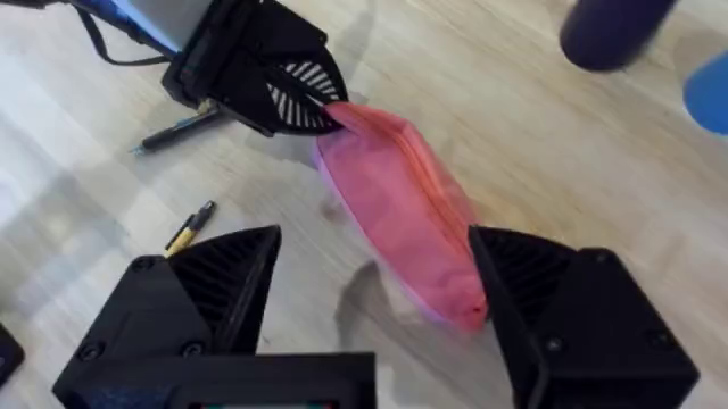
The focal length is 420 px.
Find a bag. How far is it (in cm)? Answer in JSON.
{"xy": [403, 198], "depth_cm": 32.0}
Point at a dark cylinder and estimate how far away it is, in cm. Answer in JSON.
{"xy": [610, 26], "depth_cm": 34.2}
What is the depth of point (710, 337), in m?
0.33
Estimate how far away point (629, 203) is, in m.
0.36
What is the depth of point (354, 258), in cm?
38.5
